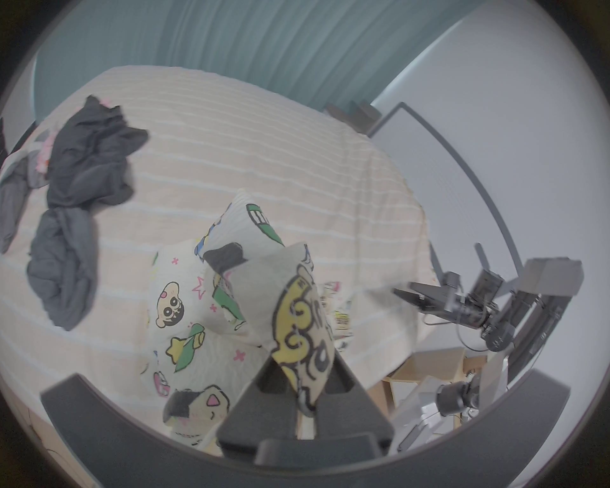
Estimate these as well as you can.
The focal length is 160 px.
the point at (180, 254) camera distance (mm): 228
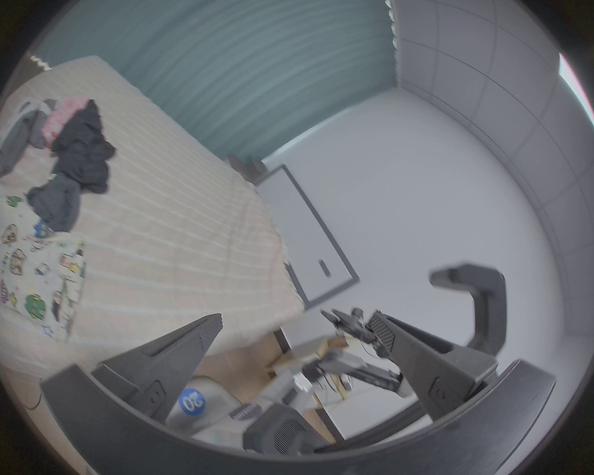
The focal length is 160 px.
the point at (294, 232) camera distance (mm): 1429
